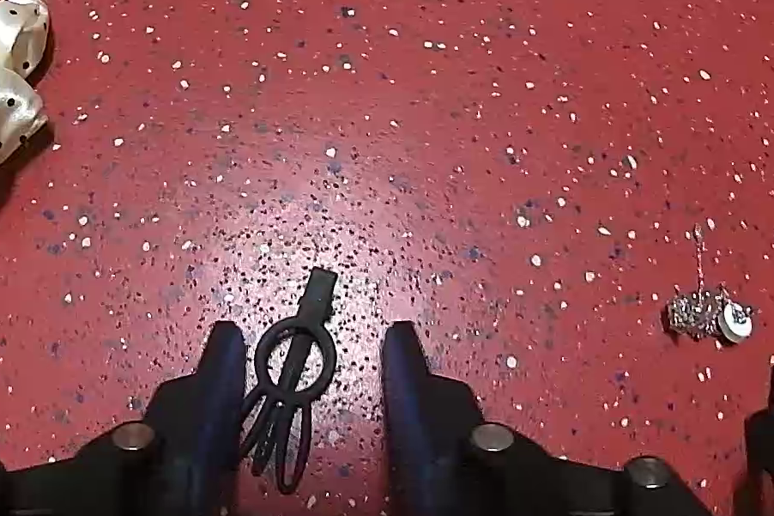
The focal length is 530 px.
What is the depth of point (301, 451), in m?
0.12
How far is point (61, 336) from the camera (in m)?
0.13
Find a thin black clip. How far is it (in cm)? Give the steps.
Pixel: (281, 398)
Edges: (255, 366), (326, 388)
Span in the image = sqrt((326 - 255)**2 + (388 - 366)**2) = 74 px
Actual span ~ 1.8 cm
Distance = focal length * actual span / span in the image = 530 * 1.8 / 74 = 12.9 cm
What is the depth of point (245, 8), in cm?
18.0
